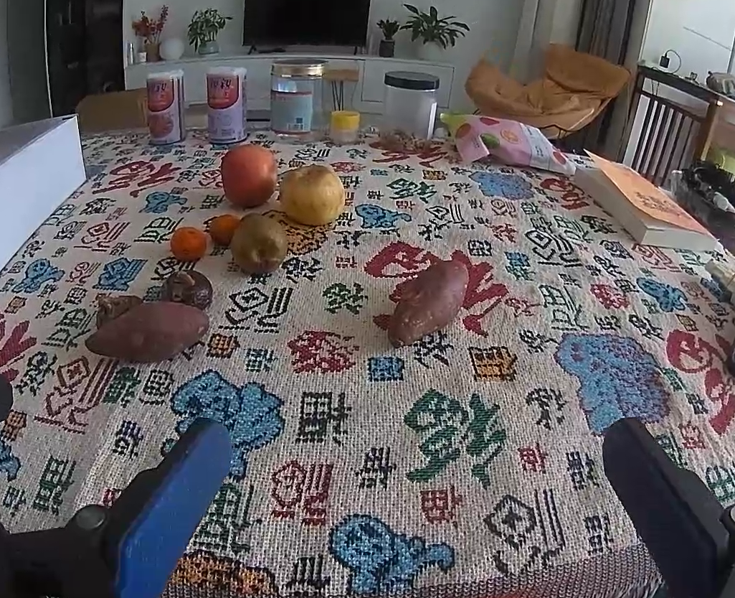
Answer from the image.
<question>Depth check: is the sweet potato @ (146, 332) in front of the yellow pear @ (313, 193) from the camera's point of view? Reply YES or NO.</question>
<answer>YES</answer>
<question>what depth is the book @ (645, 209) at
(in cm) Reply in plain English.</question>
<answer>The book @ (645, 209) is at a depth of 46.9 cm.</answer>
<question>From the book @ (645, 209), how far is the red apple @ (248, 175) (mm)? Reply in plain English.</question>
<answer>Measured point to point, the book @ (645, 209) and the red apple @ (248, 175) are 474 mm apart.</answer>
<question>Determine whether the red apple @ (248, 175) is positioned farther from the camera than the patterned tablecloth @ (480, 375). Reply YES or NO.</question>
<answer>YES</answer>
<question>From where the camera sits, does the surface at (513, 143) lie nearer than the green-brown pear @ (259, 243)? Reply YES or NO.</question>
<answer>NO</answer>
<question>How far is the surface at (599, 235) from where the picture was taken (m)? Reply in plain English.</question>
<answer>In this image, the depth of the surface at (599, 235) is roughly 0.472 m.</answer>
